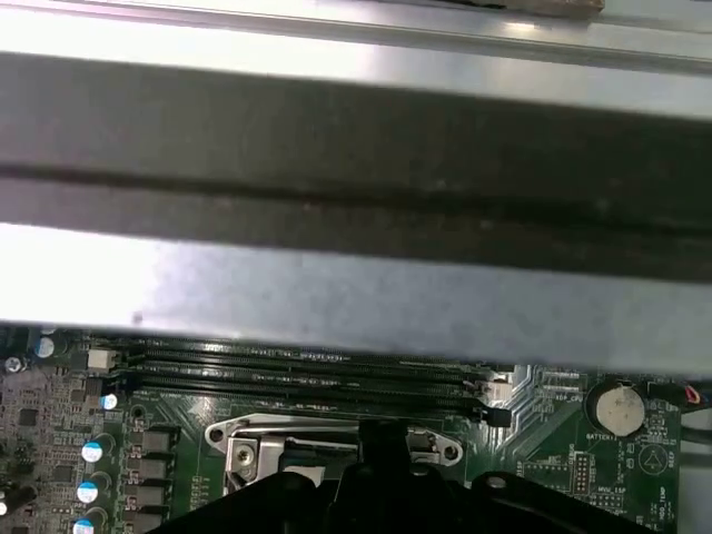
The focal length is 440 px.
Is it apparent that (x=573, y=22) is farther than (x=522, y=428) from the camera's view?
Yes

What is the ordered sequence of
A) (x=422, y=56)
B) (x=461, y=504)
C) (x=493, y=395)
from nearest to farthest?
(x=461, y=504), (x=493, y=395), (x=422, y=56)

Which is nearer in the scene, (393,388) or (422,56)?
(393,388)

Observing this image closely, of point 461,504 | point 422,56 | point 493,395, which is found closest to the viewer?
point 461,504

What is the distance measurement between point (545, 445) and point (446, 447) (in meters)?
0.041

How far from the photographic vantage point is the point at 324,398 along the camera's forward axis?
176 millimetres

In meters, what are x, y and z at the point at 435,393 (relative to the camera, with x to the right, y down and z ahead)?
(0.033, 0.049, 0.177)

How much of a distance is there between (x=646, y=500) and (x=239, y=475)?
6.50 inches

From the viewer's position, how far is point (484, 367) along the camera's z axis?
6.82 inches

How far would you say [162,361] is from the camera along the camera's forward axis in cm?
17.4

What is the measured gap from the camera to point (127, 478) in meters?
0.172

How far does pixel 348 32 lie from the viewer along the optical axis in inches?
8.34

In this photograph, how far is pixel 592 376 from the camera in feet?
0.593

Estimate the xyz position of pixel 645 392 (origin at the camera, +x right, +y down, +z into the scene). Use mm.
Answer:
(121, 50, 180)

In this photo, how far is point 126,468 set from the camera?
17.2cm

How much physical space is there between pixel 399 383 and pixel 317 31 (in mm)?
168

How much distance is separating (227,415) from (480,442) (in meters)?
0.102

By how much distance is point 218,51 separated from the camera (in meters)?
0.209

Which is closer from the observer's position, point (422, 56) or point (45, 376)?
point (45, 376)

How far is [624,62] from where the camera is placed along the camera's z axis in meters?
0.214

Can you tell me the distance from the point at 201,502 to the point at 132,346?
0.219 feet

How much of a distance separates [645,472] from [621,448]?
0.014m

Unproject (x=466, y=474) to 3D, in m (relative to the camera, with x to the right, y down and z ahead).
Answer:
(0.046, 0.081, 0.176)
